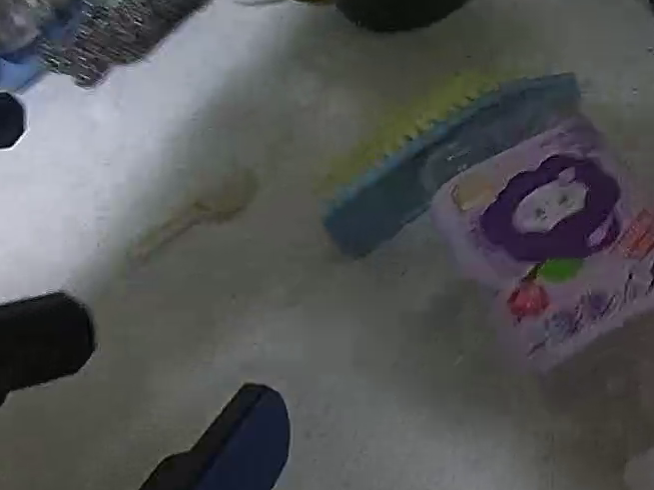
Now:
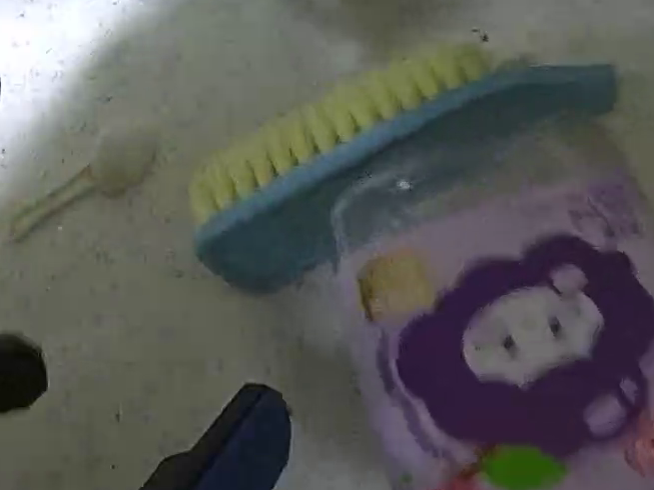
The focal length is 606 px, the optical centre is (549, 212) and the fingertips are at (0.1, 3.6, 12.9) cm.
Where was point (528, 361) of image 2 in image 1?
[552, 218]
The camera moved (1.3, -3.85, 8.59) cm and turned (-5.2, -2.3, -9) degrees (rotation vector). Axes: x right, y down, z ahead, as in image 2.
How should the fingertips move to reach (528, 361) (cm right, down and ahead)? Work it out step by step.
Same point in image 1: (552, 218)
Lens distortion: small
With the camera's turn undone = (552, 218) rotated by (5.2, 2.3, 9) degrees = (580, 165)
Disparity in y = 165 − 361 = -196 px
Pixels from centre = 165 − 212 = -47 px
Depth = (focal length × move down − pixels from centre × move ahead) / disparity = (606 × (-3.85) − (-47) × 8.59) / (-196) = (-2333.1 − (-403.73)) / (-196) = -1929.37 / (-196) = 9.8 cm
Right of the camera = (x − centre x) × depth / focal length = (528 − 549) × 9.8 / 606 = -0.3 cm
Down from the camera = (y − centre y) × depth / focal length = (361 − 212) × 9.8 / 606 = 2.4 cm
From the fingertips = (right, down, depth) − fingertips = (-0.3, 2.4, 9.8) − (0.1, 3.6, 12.9) = (-0.4, -1.2, -3.1) cm
Between the fingers? no
